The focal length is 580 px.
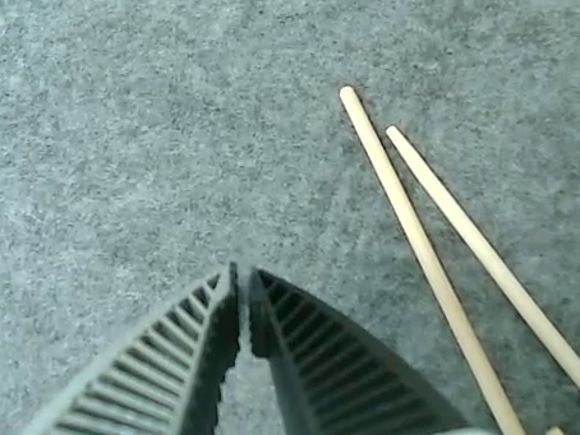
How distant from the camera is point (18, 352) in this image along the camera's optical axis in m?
0.20

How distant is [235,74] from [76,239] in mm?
85

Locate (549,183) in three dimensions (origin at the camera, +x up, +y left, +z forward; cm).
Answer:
(1.1, -8.5, 19.1)

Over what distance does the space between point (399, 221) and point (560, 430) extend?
7.6 centimetres

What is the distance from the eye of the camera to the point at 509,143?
0.20 meters

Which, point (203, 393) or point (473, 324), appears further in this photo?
point (473, 324)

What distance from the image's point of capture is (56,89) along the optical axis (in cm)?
22.9

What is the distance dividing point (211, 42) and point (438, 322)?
0.443ft

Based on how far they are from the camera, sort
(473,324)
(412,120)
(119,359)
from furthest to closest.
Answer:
(412,120) → (473,324) → (119,359)

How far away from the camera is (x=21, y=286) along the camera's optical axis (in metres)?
0.21

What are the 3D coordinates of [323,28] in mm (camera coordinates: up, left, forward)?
(73, -13, 220)

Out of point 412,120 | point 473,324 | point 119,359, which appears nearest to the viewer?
point 119,359

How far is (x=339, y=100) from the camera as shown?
8.27 inches

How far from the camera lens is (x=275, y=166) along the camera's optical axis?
0.21 metres

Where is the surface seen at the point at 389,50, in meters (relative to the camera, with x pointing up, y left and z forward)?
(0.062, -0.037, 0.213)

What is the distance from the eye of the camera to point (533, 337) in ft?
0.58

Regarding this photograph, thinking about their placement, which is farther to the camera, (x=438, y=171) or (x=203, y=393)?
(x=438, y=171)

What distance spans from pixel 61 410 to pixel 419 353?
12.0 centimetres

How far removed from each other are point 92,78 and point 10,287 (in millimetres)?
86

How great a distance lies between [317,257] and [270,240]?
0.057 ft

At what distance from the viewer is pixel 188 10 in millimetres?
231

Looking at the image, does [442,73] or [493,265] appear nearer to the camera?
[493,265]

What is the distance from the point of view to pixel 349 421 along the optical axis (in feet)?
0.28
